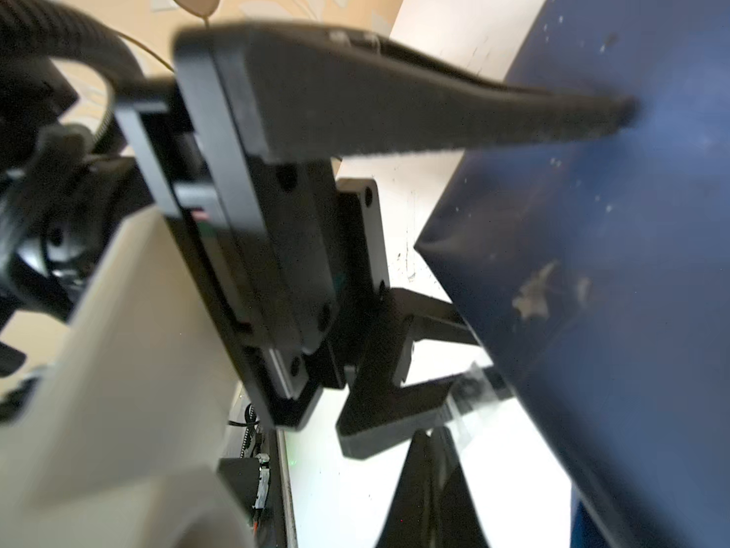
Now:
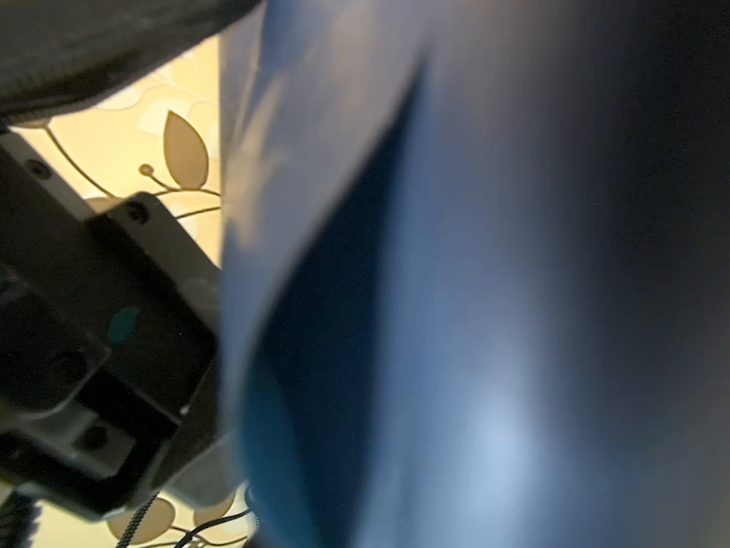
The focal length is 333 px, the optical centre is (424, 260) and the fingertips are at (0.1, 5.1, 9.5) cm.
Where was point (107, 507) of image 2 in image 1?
[281, 421]
